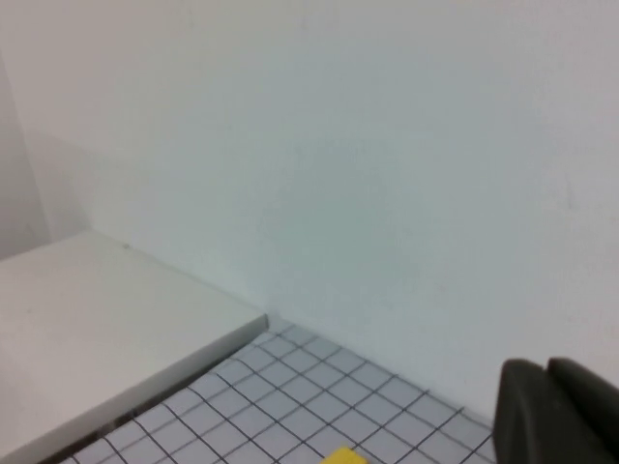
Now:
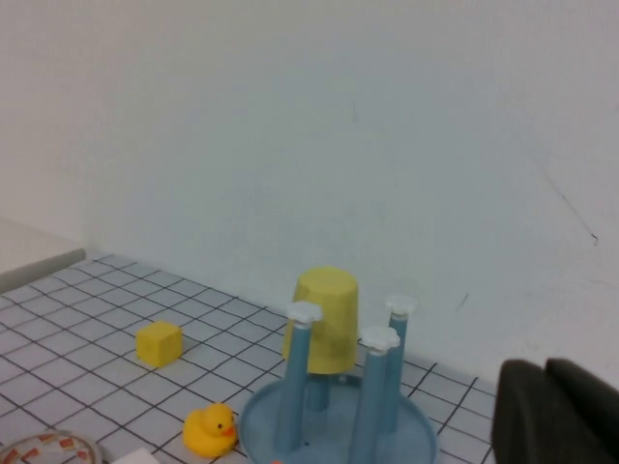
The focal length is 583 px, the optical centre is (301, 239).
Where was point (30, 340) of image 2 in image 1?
[218, 456]
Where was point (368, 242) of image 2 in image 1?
hidden
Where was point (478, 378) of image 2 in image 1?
out of view
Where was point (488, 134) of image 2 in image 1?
out of view
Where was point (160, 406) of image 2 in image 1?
out of view
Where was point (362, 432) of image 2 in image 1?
out of view
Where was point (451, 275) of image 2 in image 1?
out of view
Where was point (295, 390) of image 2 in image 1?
out of view
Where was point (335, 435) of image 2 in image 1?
out of view
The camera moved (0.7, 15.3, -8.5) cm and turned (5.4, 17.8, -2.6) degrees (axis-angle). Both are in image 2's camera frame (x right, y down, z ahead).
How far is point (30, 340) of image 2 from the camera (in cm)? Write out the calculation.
Match in image 1: (218, 456)
Lens distortion: small
With the camera's turn undone = (218, 456) rotated by (-5.4, -17.8, 2.6) degrees = (-4, 540)
Parallax in y = 540 - 340 = 200 px
Pixels from centre = 540 - 239 = 301 px
Depth = (focal length · move down - pixels from centre · move ahead) / parallax = (583 · 15.3 - 301 · (-8.5)) / 200 = (8919.9 - (-2558.5)) / 200 = 11478.4 / 200 = 57.4 cm
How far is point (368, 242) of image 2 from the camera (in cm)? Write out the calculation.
Match in image 1: hidden, so can't triangulate
Estimated depth ≈ 61.1 cm
